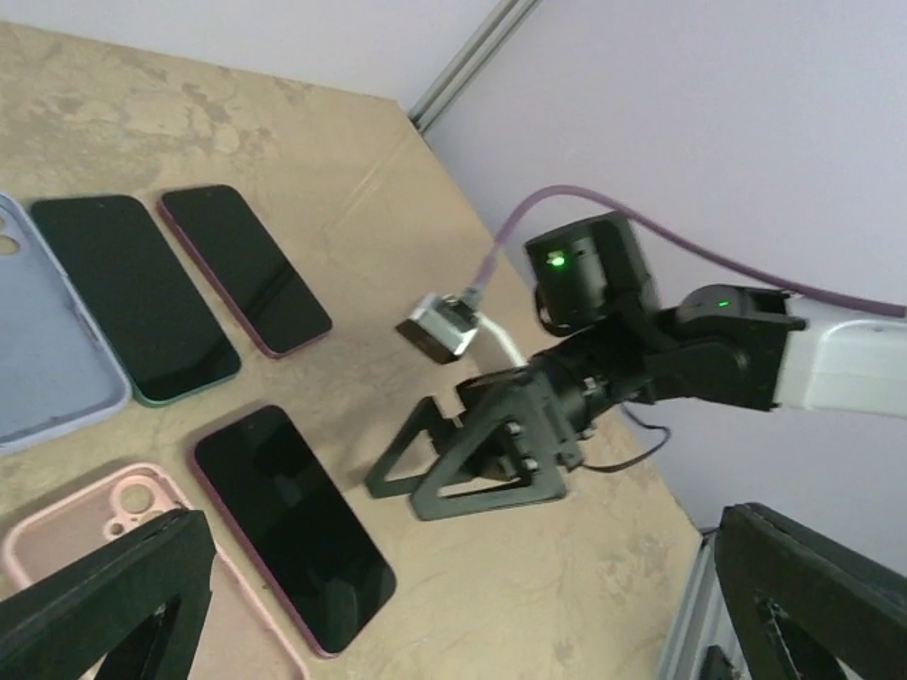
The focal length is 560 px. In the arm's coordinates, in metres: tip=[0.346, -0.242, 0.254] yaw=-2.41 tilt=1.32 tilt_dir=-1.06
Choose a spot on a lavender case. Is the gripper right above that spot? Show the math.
Lavender case: pixel (64, 383)
Where the gripper would land: below the picture
Gap right in the picture ≈ -0.082 m
Gap up in the picture ≈ 0.146 m
Picture right, in the arm's axes = (cos(yaw), sin(yaw)) = (cos(-2.41), sin(-2.41)) = (-0.744, -0.668)
Picture up, in the arm's axes = (-sin(yaw), cos(yaw)) = (0.668, -0.744)
Move = gap right × picture right + gap up × picture up = -0.082 × (-0.744, -0.668) + 0.146 × (0.668, -0.744) = (0.159, -0.054) m
New position = tip + move = (0.346, -0.242) + (0.159, -0.054) = (0.505, -0.296) m
Distance to move = √(0.159² + (-0.054)²) = 0.168 m
Lined up (within 0.02 m)? 0.168 ≥ 0.02, so no
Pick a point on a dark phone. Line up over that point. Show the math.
Dark phone: pixel (167, 340)
Where the gripper would land: below the picture
Gap right in the picture ≈ -0.048 m
Gap up in the picture ≈ 0.196 m
Picture right, in the arm's axes = (cos(yaw), sin(yaw)) = (cos(-2.41), sin(-2.41)) = (-0.744, -0.668)
Picture up, in the arm's axes = (-sin(yaw), cos(yaw)) = (0.668, -0.744)
Move = gap right × picture right + gap up × picture up = -0.048 × (-0.744, -0.668) + 0.196 × (0.668, -0.744) = (0.167, -0.114) m
New position = tip + move = (0.346, -0.242) + (0.167, -0.114) = (0.513, -0.356) m
Distance to move = √(0.167² + (-0.114)²) = 0.202 m
Already lined up (within 0.02 m)? 0.202 ≥ 0.02, so no
